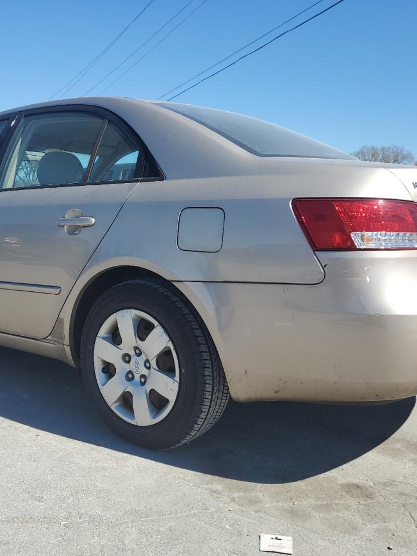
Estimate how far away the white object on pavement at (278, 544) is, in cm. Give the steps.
Edges: (259, 542), (292, 545)
Physical span ~ 11.3 cm
Apparent span = sqrt((292 - 259)**2 + (545 - 542)**2) = 33 px
Focal length ~ 570 px
Distance from the camera = focal length * physical span / apparent span = 570 * 11.3 / 33 = 195.2 cm
